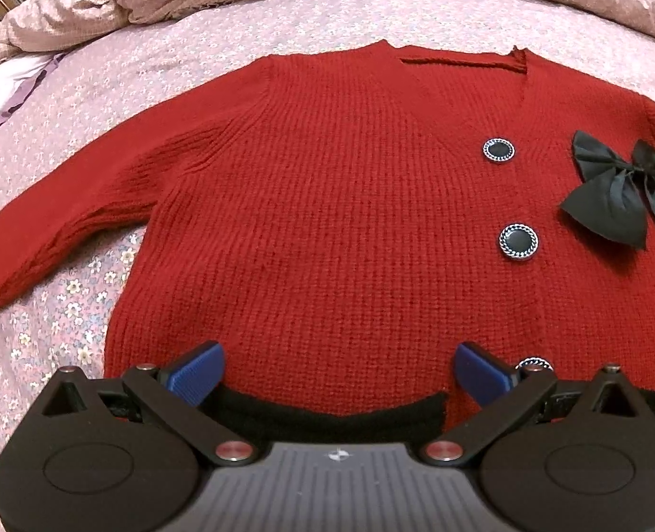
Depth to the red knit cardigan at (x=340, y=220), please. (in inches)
About 7.3 in
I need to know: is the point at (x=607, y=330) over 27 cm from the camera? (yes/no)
No
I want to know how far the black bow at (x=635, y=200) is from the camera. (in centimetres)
About 17.1 cm
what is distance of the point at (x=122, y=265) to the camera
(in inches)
About 7.7 in
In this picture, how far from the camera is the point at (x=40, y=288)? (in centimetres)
About 19.1 cm
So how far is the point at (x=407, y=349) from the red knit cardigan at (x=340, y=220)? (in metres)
About 0.076 m
